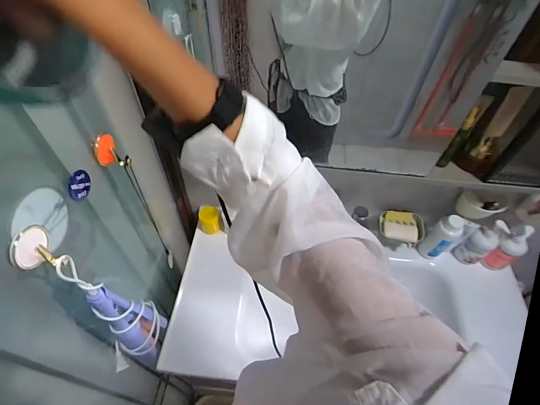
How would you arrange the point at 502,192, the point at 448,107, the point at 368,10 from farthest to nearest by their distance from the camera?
the point at 448,107, the point at 368,10, the point at 502,192

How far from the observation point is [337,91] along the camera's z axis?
1.088 metres

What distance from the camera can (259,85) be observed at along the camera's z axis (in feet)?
4.113

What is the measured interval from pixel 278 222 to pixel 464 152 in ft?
1.967

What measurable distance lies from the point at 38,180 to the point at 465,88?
6.299 feet

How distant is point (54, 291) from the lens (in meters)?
0.501

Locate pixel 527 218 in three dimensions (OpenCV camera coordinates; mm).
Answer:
(752, 47, 916)

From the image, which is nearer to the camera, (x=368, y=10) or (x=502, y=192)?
(x=502, y=192)

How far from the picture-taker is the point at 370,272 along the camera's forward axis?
274mm

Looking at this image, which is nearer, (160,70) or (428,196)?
(160,70)

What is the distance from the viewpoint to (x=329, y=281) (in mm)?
277

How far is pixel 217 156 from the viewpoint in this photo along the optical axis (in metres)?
0.265

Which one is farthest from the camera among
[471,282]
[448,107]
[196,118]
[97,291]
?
[448,107]

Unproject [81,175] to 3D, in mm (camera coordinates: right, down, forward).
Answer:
(-290, -41, 483)

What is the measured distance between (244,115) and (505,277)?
1.054 metres

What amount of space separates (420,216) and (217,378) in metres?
0.735

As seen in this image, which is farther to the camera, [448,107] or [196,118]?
[448,107]

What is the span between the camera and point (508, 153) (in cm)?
54.3

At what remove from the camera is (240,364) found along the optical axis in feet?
2.639

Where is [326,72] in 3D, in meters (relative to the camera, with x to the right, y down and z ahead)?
(0.177, -0.409, 0.988)

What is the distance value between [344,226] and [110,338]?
0.575 metres

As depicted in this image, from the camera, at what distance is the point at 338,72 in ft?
3.415

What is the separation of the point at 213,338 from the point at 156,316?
0.231 metres
